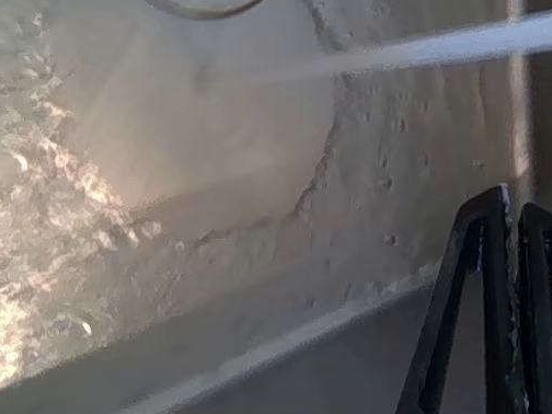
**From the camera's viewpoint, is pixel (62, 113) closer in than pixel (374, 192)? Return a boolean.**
True

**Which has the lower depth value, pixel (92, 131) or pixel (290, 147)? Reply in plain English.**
The closer one is pixel (92, 131).

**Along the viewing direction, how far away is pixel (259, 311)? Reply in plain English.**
45 cm from the camera.

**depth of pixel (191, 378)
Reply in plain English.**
Around 42 cm.

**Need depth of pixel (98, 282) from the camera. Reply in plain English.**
I'd say 39 cm.

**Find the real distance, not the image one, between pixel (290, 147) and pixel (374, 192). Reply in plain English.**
About 7 cm, straight-line.

